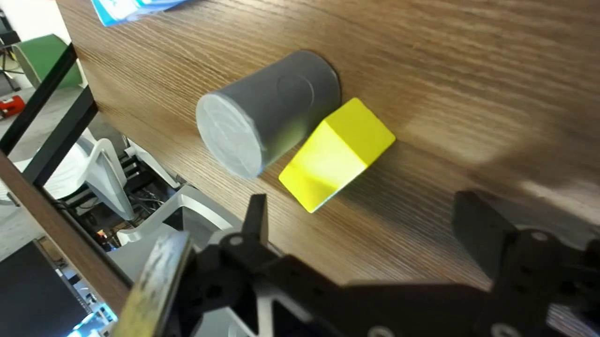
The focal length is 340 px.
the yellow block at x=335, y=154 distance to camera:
160 mm.
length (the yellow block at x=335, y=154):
62 mm.
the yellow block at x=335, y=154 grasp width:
29 mm.
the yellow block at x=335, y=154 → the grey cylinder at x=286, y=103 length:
33 mm.
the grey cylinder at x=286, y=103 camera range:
151 mm.
